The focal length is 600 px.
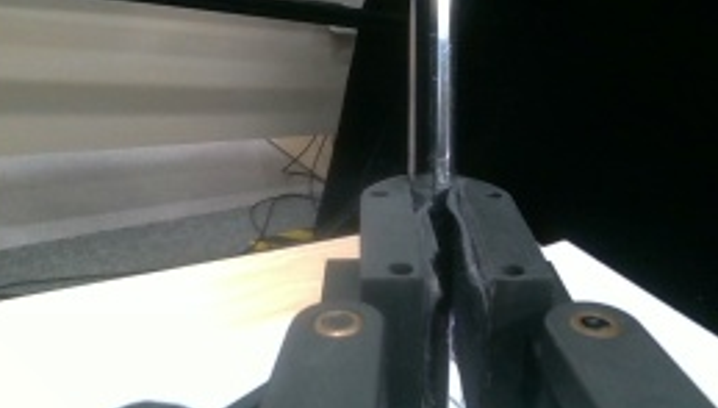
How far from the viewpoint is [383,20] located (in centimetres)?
133.3

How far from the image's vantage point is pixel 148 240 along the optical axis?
1688mm

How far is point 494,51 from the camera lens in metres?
1.484

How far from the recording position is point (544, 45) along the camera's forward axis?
1.382 meters

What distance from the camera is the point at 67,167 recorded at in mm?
1712

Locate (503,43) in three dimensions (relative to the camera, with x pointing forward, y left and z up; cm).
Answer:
(146.4, -35.6, 39.6)

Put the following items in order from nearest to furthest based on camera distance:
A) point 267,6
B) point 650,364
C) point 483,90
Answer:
point 650,364, point 267,6, point 483,90

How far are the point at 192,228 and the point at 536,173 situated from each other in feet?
3.274

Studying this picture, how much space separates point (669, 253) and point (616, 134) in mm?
273

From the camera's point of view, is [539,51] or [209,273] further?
[539,51]

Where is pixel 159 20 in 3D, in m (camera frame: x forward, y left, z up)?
(1.430, 0.473, 0.435)

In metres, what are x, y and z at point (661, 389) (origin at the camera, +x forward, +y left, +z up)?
(0.060, -0.031, -0.019)

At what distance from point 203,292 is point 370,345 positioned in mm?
392

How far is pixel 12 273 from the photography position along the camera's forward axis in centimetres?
141.0

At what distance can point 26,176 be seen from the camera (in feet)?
5.277

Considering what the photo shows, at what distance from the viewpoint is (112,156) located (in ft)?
5.983

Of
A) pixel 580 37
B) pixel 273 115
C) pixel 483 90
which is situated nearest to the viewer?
pixel 580 37

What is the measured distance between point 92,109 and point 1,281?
1.442 ft

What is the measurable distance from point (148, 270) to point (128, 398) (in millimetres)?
1327

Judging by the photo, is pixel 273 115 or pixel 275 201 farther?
pixel 275 201

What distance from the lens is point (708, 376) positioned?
0.474 m

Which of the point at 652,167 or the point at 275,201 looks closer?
the point at 652,167

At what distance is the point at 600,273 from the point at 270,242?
1.355 metres
